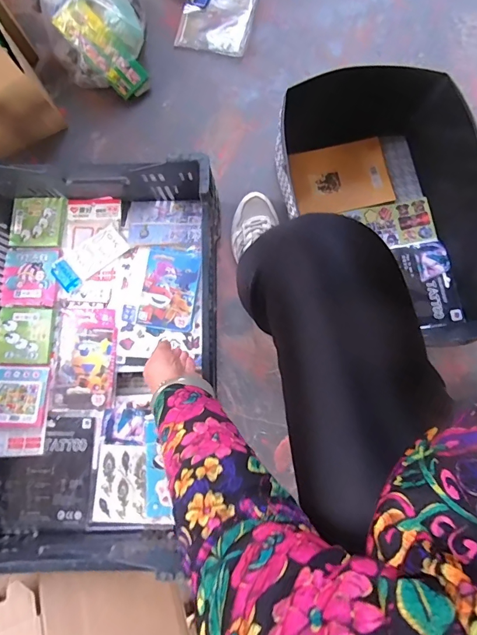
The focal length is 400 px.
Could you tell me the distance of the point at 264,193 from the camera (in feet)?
2.588

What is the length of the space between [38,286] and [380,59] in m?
0.840

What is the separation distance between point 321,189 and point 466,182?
265mm

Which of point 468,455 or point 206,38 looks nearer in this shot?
point 468,455

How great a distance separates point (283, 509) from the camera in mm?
319

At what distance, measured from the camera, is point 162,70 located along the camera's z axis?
0.849 meters

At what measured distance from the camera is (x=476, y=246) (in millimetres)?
641

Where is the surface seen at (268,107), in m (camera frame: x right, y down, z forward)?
(0.065, -0.450, 0.818)

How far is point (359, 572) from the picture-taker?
20.0 cm

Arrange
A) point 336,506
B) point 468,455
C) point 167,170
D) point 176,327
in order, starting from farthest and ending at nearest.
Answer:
1. point 176,327
2. point 167,170
3. point 336,506
4. point 468,455

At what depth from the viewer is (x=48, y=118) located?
2.604 feet

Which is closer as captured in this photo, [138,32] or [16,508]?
[16,508]

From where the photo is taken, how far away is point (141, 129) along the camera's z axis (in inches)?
33.15

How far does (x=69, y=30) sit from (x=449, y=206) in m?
0.806

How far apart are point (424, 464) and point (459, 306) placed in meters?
0.579

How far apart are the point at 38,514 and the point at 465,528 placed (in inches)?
26.42

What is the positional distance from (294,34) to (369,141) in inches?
12.74

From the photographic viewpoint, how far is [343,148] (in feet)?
2.632

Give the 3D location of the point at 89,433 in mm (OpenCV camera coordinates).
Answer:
(-246, 190, 693)

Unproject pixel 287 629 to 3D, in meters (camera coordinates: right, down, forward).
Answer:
(0.022, 0.136, 0.185)

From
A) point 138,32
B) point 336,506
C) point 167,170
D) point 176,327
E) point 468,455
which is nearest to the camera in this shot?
point 468,455

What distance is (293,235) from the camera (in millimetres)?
339

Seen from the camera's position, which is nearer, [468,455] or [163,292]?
[468,455]
